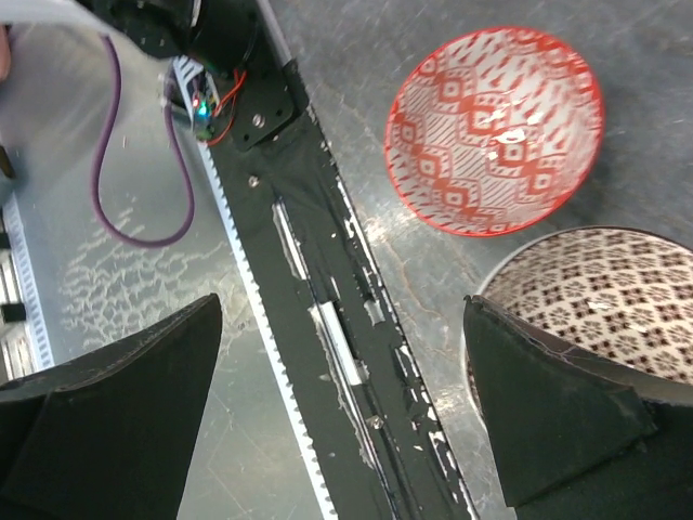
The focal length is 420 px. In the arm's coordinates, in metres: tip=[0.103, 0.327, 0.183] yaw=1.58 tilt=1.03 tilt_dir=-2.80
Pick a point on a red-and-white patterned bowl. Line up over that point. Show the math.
Red-and-white patterned bowl: at (496, 119)
Spot straight below the gripper: (457, 295)
Error right in the image ≈ 0.031 m
Error up in the image ≈ 0.117 m
Image right, in the arm's axes = (cos(yaw), sin(yaw)) = (cos(1.58), sin(1.58)) = (-0.009, 1.000)
Image up, in the arm's axes = (-sin(yaw), cos(yaw)) = (-1.000, -0.009)
Move = error right · image right + error up · image up = 0.031 · (-0.009, 1.000) + 0.117 · (-1.000, -0.009) = (-0.117, 0.030) m
Target = tip + move = (0.103, 0.327) + (-0.117, 0.030) = (-0.014, 0.357) m
Distance to move = √((-0.117)² + 0.030²) = 0.121 m
Lined up before the move (within 0.02 m)? 0.121 ≥ 0.02, so no
